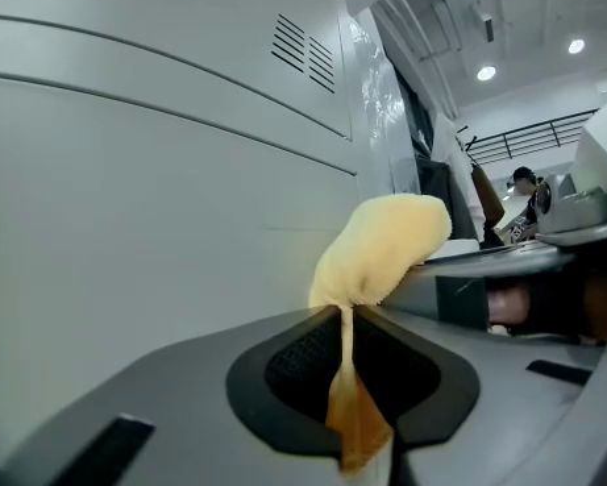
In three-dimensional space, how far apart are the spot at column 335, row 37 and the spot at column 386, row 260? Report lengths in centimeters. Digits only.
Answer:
25
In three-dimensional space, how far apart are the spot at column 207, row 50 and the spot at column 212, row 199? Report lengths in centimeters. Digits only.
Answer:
8
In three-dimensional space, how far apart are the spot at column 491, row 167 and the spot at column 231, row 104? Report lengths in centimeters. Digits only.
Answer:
616
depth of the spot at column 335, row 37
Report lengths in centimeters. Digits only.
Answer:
15
